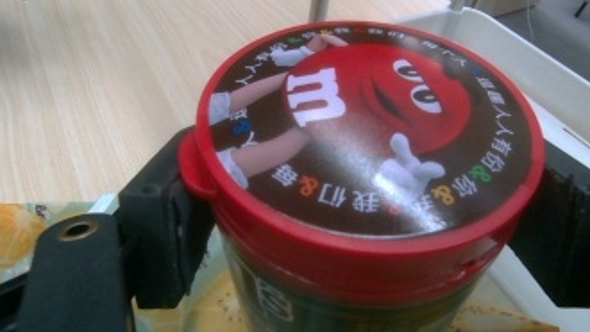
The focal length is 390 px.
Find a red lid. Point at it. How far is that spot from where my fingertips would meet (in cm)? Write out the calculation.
Where the fingertips would meet: pixel (346, 147), depth: about 11.2 cm
Red lid: pixel (362, 149), depth: about 7.1 cm
Forward = object depth - fingertip depth = 7.1 - 11.2 = -4.1 cm
Right of the fingertips: about -0.1 cm
Down from the fingertips: about -0.3 cm
Total distance = sqrt(forward^2 + right^2 + down^2) = sqrt((-4.1)^2 + (-0.1)^2 + (-0.3)^2) = 4.1 cm
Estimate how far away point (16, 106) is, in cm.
30.7
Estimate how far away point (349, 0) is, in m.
0.497
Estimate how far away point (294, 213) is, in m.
0.061
